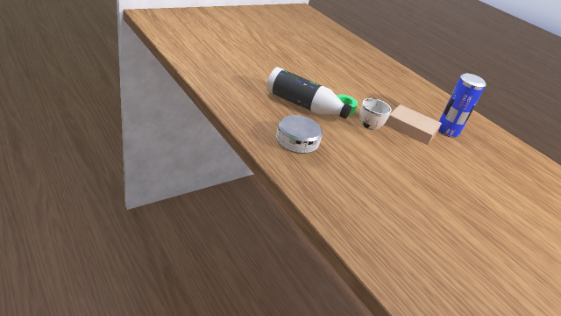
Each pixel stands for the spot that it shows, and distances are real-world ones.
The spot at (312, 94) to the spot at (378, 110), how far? 0.155m
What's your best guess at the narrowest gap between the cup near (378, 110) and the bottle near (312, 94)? 0.021m
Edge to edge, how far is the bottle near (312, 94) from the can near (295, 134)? 0.060m
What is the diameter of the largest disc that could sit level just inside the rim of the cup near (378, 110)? 0.058m
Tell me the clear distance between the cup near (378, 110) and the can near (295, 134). 0.122m
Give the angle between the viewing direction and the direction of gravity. 53°
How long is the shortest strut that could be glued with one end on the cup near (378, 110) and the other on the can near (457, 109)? 0.130m
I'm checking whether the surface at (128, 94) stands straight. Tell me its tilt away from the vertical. 0°
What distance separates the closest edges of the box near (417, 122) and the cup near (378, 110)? 0.007m
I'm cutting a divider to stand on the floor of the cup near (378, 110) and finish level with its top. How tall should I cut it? 0.042m
